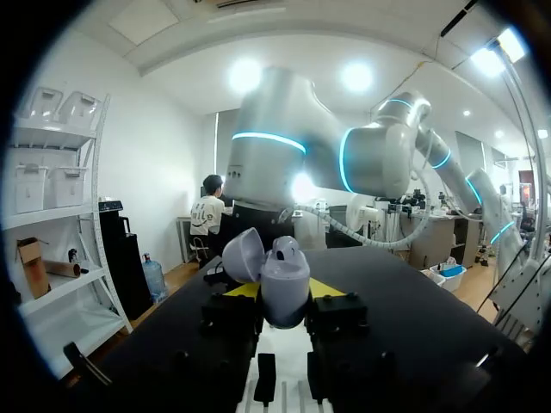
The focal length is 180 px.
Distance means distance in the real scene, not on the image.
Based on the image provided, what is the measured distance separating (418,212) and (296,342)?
2.023 meters

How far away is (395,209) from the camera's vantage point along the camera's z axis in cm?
200.1

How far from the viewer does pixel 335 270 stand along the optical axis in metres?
0.509

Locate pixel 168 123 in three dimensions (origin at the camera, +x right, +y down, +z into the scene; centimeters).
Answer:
(-159.9, -120.7, 192.2)

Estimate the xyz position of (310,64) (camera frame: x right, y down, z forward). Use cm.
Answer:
(31.5, -173.1, 162.3)

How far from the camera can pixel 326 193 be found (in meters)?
2.739

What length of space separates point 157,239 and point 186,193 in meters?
0.896

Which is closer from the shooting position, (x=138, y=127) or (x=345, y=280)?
(x=345, y=280)

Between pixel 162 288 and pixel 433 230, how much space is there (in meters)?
2.725

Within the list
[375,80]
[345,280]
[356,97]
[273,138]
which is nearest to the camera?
[273,138]

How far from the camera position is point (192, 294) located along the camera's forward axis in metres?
0.371

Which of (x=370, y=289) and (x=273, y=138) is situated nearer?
(x=273, y=138)

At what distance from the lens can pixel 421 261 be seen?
1476mm

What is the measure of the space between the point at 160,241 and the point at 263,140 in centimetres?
232.8

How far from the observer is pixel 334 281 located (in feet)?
1.440

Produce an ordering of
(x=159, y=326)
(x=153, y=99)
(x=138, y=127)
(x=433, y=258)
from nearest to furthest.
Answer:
(x=159, y=326)
(x=433, y=258)
(x=138, y=127)
(x=153, y=99)

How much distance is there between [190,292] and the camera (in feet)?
1.243

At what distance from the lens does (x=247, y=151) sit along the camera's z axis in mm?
186

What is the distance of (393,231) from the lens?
6.904ft

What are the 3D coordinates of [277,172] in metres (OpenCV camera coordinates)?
(-0.007, -0.041, 0.191)

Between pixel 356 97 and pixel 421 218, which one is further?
pixel 356 97

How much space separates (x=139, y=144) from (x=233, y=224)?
2.168 meters

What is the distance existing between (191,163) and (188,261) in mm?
1542
